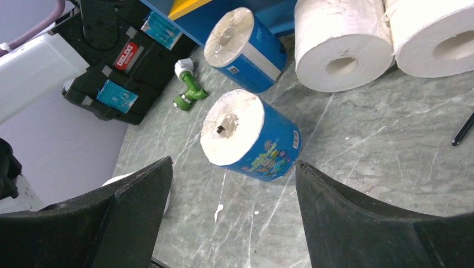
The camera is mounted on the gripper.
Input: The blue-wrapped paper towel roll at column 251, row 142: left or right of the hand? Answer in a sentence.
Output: I'd say right.
